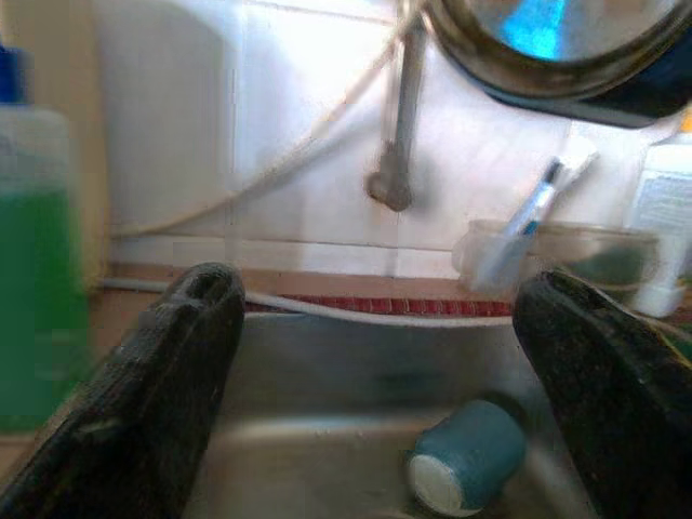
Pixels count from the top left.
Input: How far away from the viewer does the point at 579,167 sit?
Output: Looks like 0.430 meters.
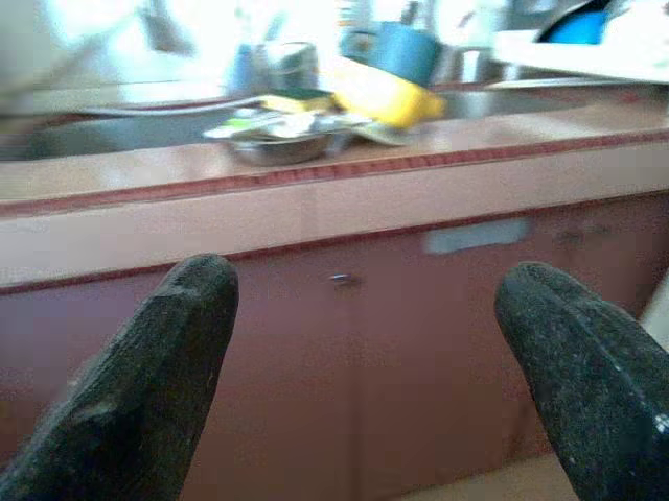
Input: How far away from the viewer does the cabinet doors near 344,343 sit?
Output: Looks like 0.580 meters.
